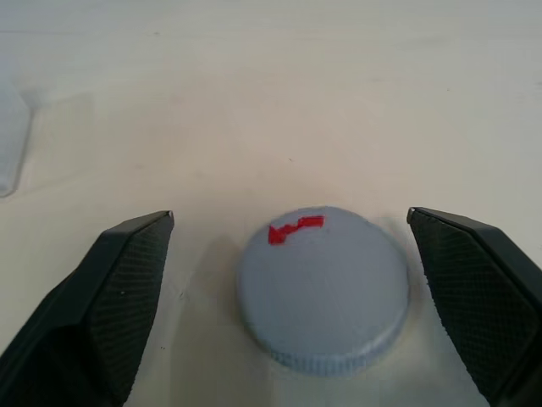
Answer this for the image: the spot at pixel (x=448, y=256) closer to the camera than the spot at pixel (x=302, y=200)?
yep

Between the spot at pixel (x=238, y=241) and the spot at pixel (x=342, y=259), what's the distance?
~4.2 cm

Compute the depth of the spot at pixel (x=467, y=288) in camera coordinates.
~7.2 cm

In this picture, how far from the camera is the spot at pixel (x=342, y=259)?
~8.8 cm

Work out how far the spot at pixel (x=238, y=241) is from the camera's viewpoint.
~11.7 cm

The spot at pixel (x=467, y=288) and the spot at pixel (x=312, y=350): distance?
~3.7 cm

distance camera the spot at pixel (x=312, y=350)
~7.6 cm

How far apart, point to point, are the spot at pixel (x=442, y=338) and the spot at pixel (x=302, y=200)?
~6.6 cm

